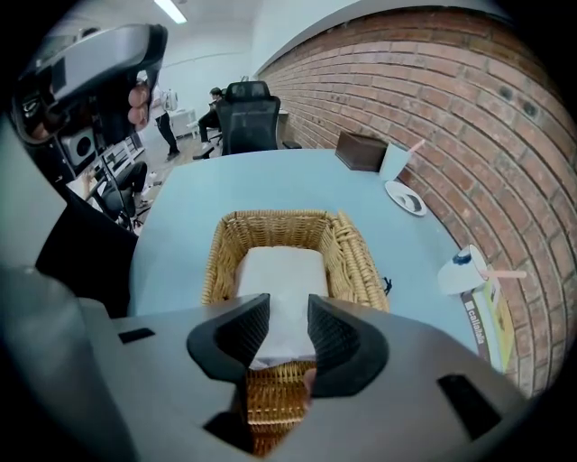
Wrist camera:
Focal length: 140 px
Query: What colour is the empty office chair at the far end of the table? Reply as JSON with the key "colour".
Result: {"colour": "black"}
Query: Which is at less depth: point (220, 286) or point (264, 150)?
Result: That's point (220, 286).
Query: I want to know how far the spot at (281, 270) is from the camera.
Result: Roughly 12.6 cm.
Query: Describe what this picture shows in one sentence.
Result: A gripper is positioned over a wicker basket with a white item in it on a light blue table, with cups and other items along a brick wall and an office chair and people in the background.
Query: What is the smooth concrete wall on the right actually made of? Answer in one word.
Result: Brick
